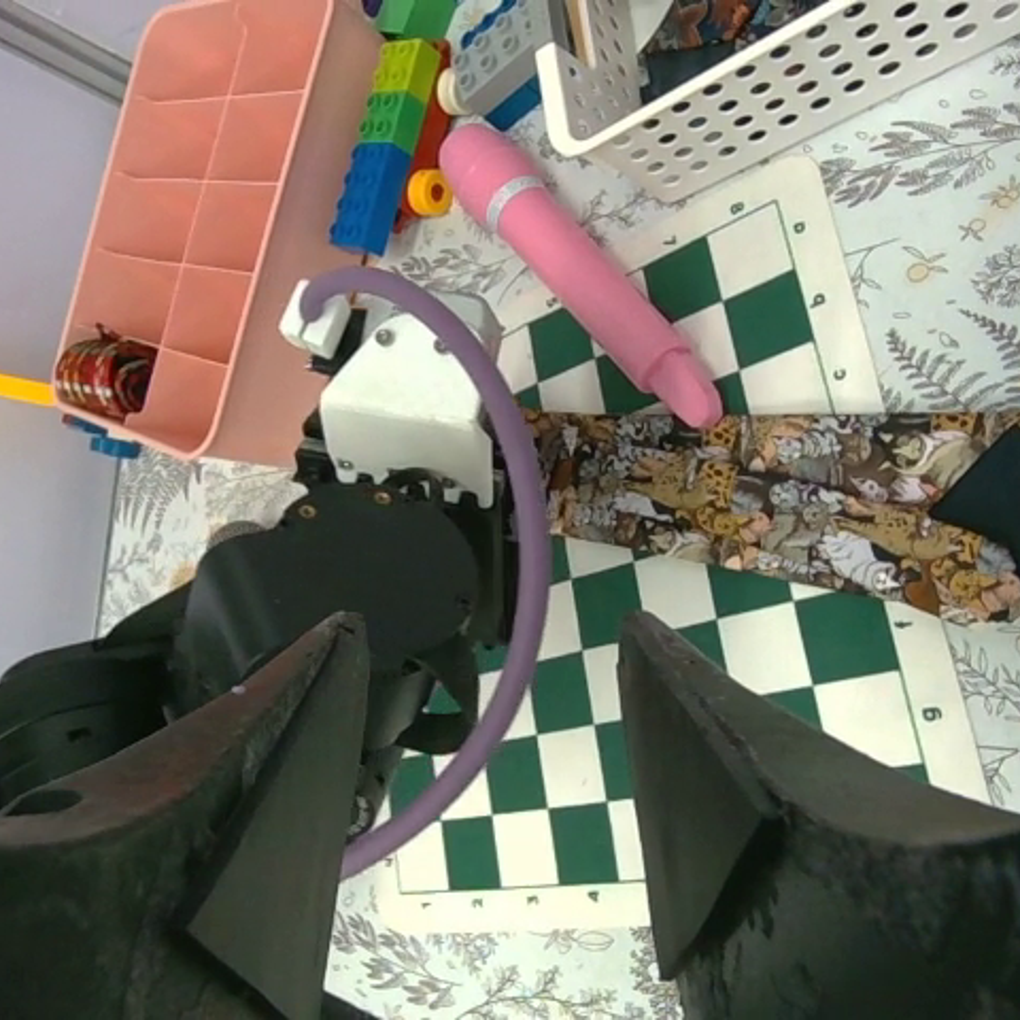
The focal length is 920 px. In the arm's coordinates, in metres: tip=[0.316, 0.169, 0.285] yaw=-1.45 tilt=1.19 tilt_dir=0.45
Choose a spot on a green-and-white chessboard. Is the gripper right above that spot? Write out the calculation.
Green-and-white chessboard: pixel (528, 861)
Spot straight below the gripper: (943, 673)
Offset right in the picture ≈ -0.206 m
Offset up in the picture ≈ -0.090 m
Picture right, in the arm's axes = (cos(yaw), sin(yaw)) = (cos(-1.45), sin(-1.45)) = (0.121, -0.993)
Picture up, in the arm's axes = (-sin(yaw), cos(yaw)) = (0.993, 0.121)
Move = offset right × picture right + offset up × picture up = -0.206 × (0.121, -0.993) + (-0.090) × (0.993, 0.121) = (-0.114, 0.194) m
Target = tip + move = (0.316, 0.169) + (-0.114, 0.194) = (0.202, 0.363) m
Length of the move = √((-0.114)² + 0.194²) = 0.225 m
Lined up (within 0.02 m)? 0.225 ≥ 0.02, so no
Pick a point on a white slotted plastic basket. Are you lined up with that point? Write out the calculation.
White slotted plastic basket: pixel (859, 52)
Spot straight below the gripper: (943, 673)
Offset right in the picture ≈ 0.005 m, ignoring height (the point only appears left of the landing spot because of the viewpoint)
Offset up in the picture ≈ 0.245 m
Picture right, in the arm's axes = (cos(yaw), sin(yaw)) = (cos(-1.45), sin(-1.45)) = (0.121, -0.993)
Picture up, in the arm's axes = (-sin(yaw), cos(yaw)) = (0.993, 0.121)
Move = offset right × picture right + offset up × picture up = 0.005 × (0.121, -0.993) + 0.245 × (0.993, 0.121) = (0.244, 0.025) m
Target = tip + move = (0.316, 0.169) + (0.244, 0.025) = (0.560, 0.194) m
Length of the move = √(0.244² + 0.025²) = 0.245 m
Lined up (within 0.02 m)? 0.245 ≥ 0.02, so no
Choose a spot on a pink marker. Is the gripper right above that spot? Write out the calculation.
Pink marker: pixel (489, 171)
Spot straight below the gripper: (943, 673)
Offset right in the picture ≈ -0.191 m
Offset up in the picture ≈ 0.273 m
Picture right, in the arm's axes = (cos(yaw), sin(yaw)) = (cos(-1.45), sin(-1.45)) = (0.121, -0.993)
Picture up, in the arm's axes = (-sin(yaw), cos(yaw)) = (0.993, 0.121)
Move = offset right × picture right + offset up × picture up = -0.191 × (0.121, -0.993) + 0.273 × (0.993, 0.121) = (0.248, 0.223) m
Target = tip + move = (0.316, 0.169) + (0.248, 0.223) = (0.564, 0.392) m
Length of the move = √(0.248² + 0.223²) = 0.334 m
Lined up (within 0.02 m)? 0.334 ≥ 0.02, so no
